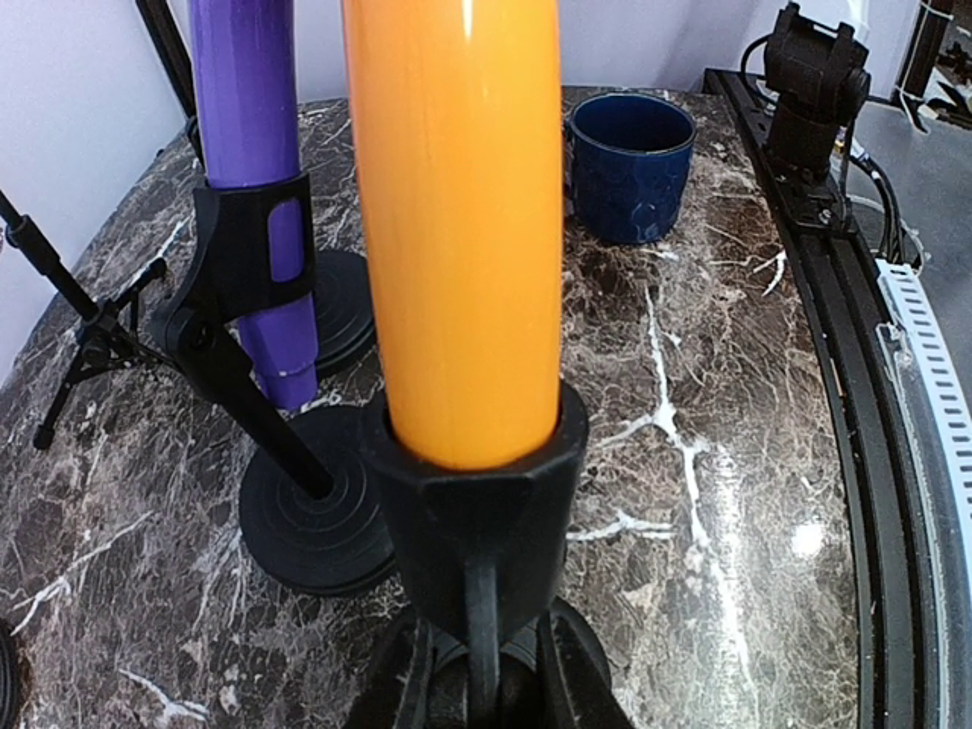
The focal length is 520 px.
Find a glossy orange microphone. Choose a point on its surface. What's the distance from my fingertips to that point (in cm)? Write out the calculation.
Where the fingertips would meet: at (486, 643), depth ≈ 9.2 cm
Glossy orange microphone: at (453, 76), depth ≈ 6.0 cm
Ahead = object depth − fingertip depth = 6.0 − 9.2 = -3.2 cm
Right of the fingertips ≈ -0.5 cm
Down from the fingertips ≈ -9.2 cm
Straight-line distance = √(ahead² + right² + down²) = √((-3.2)² + (-0.5)² + (-9.2)²) = 9.8 cm
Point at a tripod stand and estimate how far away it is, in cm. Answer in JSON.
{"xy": [110, 348], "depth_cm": 31.2}
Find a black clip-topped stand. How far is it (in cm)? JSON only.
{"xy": [312, 524], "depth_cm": 25.5}
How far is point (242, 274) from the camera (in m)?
0.159
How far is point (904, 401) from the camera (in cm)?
26.2
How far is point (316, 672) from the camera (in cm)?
22.6
